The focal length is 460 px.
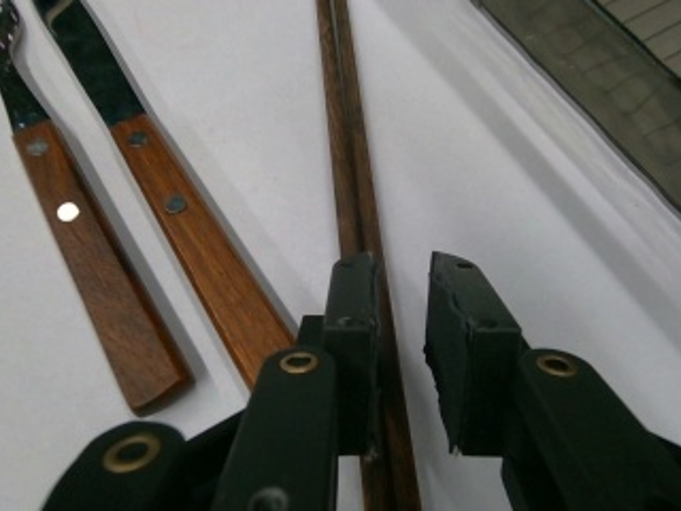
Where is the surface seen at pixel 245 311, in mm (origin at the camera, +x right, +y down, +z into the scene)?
(-24, 14, 119)

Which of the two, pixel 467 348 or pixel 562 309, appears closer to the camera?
pixel 467 348

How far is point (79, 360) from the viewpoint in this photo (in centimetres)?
12.4

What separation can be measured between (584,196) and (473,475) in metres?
0.089

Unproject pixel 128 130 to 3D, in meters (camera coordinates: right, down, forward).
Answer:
(-0.065, -0.038, 0.143)

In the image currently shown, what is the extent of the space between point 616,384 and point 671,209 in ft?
0.194

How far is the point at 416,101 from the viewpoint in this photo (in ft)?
0.508

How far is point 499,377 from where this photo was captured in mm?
70

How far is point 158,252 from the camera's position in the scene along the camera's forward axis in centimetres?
13.6

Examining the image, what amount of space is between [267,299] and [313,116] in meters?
0.066

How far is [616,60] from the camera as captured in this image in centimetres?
15.3

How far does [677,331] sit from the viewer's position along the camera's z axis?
122 millimetres

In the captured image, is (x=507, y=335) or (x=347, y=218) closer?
(x=507, y=335)

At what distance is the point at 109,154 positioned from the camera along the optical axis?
0.149m

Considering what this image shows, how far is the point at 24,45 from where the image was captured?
0.551 ft

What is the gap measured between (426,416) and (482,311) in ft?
0.138

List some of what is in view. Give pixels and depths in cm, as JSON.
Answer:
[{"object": "wood-handled knife", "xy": [192, 243], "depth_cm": 12.7}]

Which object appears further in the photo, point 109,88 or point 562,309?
point 109,88
